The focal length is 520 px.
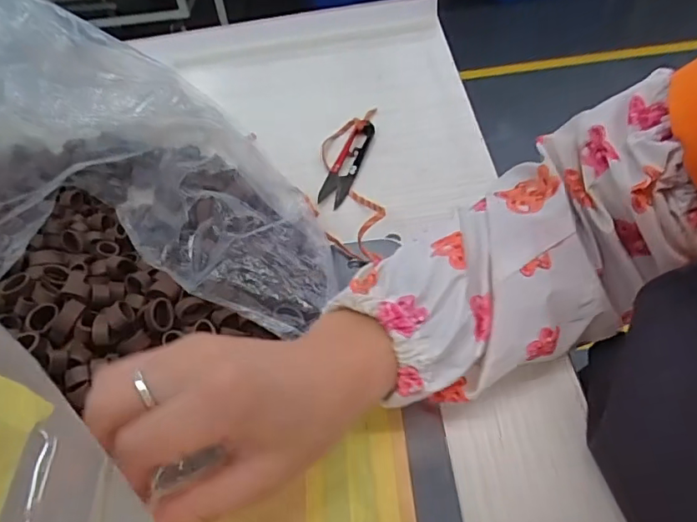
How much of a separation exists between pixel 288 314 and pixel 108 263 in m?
0.127

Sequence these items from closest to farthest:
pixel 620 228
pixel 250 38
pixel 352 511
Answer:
1. pixel 352 511
2. pixel 620 228
3. pixel 250 38

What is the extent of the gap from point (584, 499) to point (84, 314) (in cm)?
29.3

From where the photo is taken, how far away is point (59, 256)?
0.361m

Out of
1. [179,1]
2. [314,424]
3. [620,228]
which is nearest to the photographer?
[314,424]

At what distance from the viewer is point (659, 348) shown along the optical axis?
22.2 centimetres

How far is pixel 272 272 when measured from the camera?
0.322 metres

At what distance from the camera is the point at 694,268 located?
0.674 ft

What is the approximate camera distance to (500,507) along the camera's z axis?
0.255 m

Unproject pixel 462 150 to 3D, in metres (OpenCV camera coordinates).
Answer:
(0.096, -0.093, 0.455)

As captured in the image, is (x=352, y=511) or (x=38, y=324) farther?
(x=38, y=324)

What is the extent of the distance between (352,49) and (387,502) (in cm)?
48.0

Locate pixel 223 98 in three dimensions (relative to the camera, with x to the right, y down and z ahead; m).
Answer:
(-0.126, -0.161, 0.536)

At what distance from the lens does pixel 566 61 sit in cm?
240.2

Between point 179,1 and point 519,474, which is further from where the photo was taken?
point 179,1

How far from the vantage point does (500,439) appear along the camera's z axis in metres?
0.275

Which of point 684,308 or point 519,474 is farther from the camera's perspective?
point 519,474

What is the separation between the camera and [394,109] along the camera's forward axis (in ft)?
1.665

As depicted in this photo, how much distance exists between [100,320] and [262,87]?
35.2 centimetres

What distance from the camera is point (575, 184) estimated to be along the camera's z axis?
283 mm

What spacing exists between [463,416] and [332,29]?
486 millimetres

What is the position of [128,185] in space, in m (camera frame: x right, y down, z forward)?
(-0.190, -0.064, 0.454)

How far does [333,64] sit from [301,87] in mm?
48
